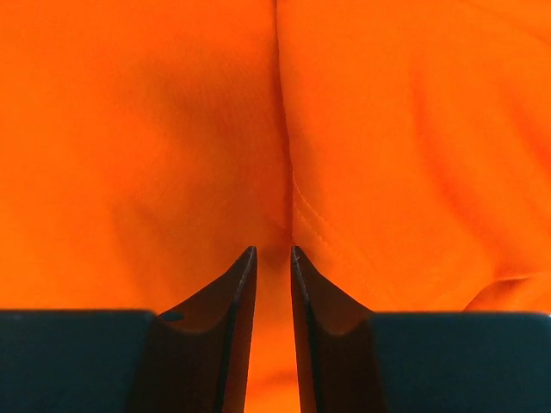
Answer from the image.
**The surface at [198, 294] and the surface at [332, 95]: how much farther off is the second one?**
41 mm.

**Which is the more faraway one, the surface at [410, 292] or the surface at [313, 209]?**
The surface at [410, 292].

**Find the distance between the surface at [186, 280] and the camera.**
159 mm.

